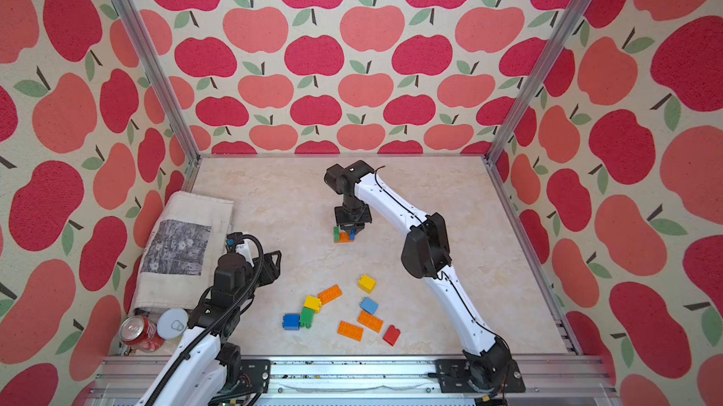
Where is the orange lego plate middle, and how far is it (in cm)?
(365, 319), 83.4 cm
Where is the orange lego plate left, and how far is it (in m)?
(332, 294), 0.880 m
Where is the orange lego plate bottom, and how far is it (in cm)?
(351, 332), 81.2 cm
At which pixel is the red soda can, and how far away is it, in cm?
(147, 332), 73.0 cm
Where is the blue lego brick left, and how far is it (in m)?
(290, 322), 0.814 m
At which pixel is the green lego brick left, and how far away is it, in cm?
(306, 314), 83.2 cm
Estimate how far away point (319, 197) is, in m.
1.114
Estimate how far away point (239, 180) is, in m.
1.174
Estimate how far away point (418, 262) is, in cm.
64.0
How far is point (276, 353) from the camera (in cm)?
78.6
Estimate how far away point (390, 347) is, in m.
0.794
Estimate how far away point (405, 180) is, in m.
1.163
